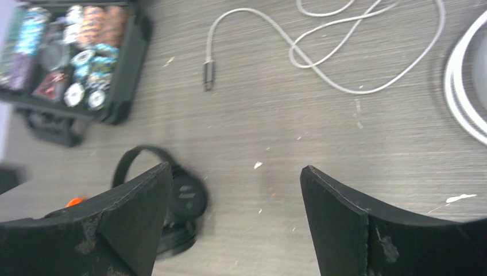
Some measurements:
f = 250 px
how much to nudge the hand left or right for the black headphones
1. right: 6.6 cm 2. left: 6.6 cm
2. left: 6.6 cm

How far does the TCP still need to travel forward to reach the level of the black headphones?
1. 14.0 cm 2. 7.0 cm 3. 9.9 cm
2. 7.0 cm

